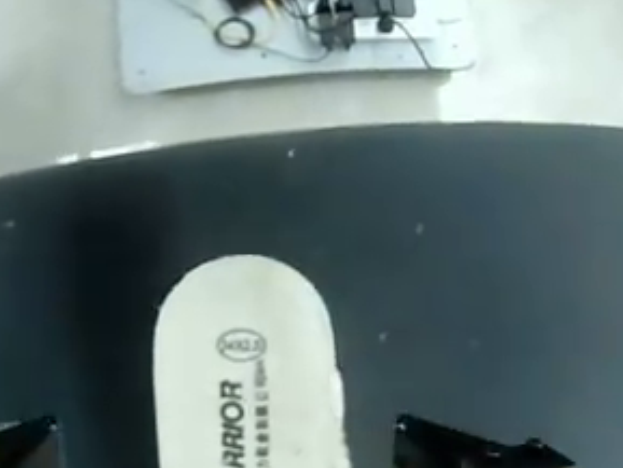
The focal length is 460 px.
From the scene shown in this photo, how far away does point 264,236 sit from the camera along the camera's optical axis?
0.30m

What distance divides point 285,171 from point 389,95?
754 millimetres

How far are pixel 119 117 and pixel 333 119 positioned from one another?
0.50 meters

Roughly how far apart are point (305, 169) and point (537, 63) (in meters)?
0.94

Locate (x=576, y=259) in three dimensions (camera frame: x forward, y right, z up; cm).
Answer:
(29.9, 20.0, -1.5)

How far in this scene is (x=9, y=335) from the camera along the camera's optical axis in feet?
1.04

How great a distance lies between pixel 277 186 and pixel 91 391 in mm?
220

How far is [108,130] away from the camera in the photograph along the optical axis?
1006mm

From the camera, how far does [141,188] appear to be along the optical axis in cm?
30.1

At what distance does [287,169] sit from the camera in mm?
297

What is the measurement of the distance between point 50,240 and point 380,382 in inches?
10.58

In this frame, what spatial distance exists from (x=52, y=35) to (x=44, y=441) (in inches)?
48.63

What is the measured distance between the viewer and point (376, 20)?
0.86m

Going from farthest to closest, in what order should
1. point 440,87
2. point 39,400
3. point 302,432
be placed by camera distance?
point 440,87, point 39,400, point 302,432

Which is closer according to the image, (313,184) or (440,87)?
(313,184)

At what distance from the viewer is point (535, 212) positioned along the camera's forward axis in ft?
0.97

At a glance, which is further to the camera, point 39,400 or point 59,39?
point 59,39

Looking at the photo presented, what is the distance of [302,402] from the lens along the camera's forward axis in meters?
0.16

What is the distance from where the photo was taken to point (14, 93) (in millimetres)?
1003

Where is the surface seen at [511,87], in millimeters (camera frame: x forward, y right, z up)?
(959, 479, 341)

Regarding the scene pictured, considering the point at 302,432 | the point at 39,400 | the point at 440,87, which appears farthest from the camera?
the point at 440,87

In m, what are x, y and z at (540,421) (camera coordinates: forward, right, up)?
(0.314, 0.192, -0.143)
